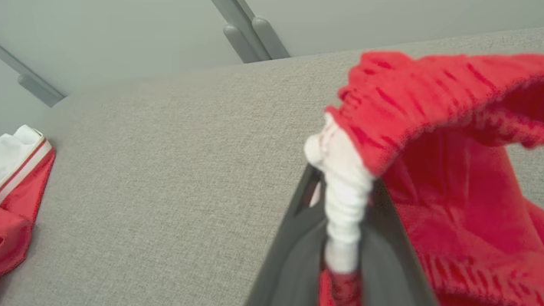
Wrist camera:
distance from camera to the spot at pixel 328,95, in millimetres? A rough figure will do. Number only.
326
distance from camera to the spot at pixel 99,238, in millimetres? A rough figure will do. Number only.
358
distance from camera to the spot at pixel 20,51, in millimetres? A rough figure will do. Number only.
1200
